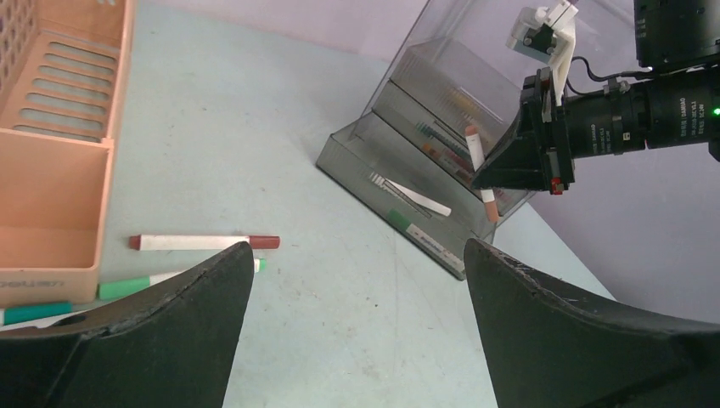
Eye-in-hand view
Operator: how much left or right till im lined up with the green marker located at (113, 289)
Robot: From here, 6.7 in to the left.
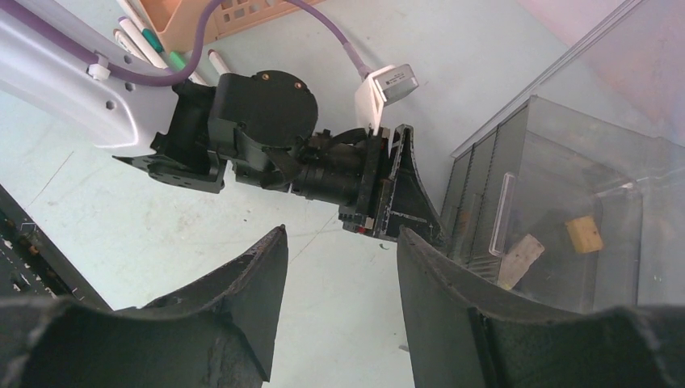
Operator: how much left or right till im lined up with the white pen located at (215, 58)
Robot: From here, 6.3 in to the left.
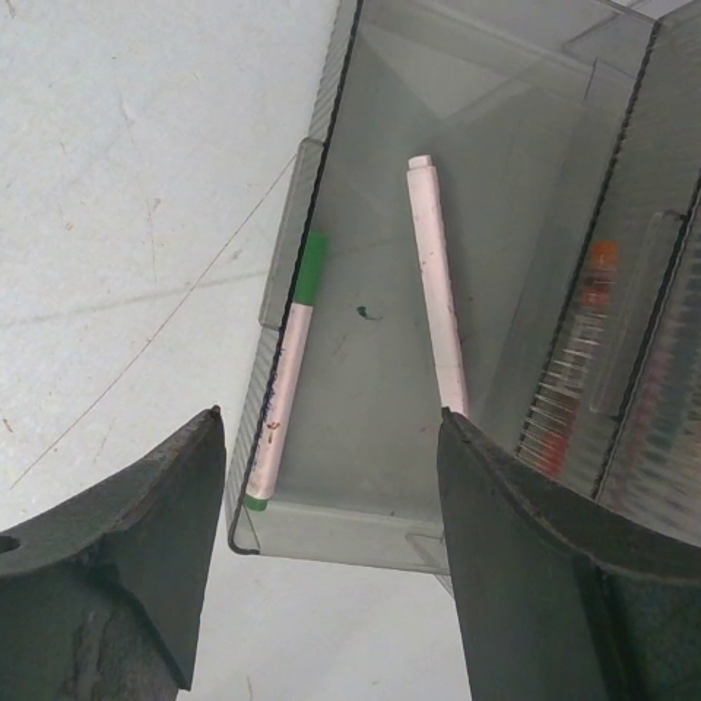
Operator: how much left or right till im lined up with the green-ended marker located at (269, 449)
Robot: From here, 1.1 in to the left.
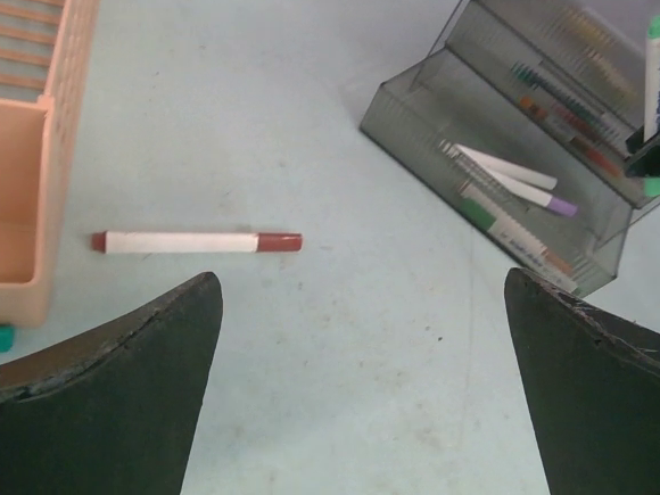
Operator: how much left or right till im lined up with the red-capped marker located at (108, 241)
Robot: From here, 5.6 in to the left.
